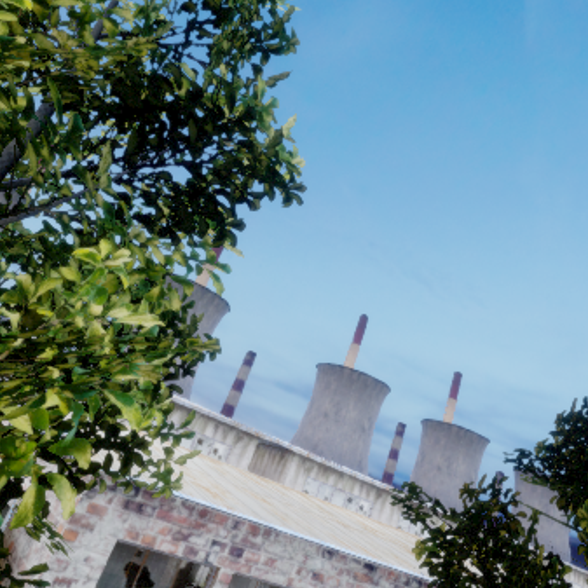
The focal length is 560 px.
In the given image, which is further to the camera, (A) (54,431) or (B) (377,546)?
(B) (377,546)

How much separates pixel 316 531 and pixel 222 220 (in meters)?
8.44

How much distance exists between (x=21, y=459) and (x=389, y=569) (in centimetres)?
1009

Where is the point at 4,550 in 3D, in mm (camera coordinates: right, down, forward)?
(-1843, 1608, 4232)

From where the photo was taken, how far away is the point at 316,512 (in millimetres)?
14223

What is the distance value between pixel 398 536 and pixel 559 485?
922 cm

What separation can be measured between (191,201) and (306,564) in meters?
7.96

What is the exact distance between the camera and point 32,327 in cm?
495

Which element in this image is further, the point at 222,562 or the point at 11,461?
the point at 222,562

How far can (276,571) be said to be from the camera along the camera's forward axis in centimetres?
1012

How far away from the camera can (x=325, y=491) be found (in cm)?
5570

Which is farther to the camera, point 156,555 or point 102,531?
point 156,555

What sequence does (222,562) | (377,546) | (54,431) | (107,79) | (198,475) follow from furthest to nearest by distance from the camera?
(377,546), (198,475), (222,562), (54,431), (107,79)

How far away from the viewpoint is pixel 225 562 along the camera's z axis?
31.8 ft

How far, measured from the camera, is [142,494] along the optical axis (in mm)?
9128

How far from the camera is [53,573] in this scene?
851 centimetres

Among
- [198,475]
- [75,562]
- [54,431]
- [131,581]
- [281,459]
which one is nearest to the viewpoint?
[54,431]

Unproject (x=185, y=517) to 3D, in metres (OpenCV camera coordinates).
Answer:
(-1.55, 3.27, 9.42)

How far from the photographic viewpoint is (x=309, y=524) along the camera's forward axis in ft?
39.0

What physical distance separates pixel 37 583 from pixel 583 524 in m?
5.22

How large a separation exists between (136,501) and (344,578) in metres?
4.11

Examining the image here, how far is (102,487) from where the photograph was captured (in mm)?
6093

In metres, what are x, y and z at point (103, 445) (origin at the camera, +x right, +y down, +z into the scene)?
(-1.50, 1.17, 5.02)
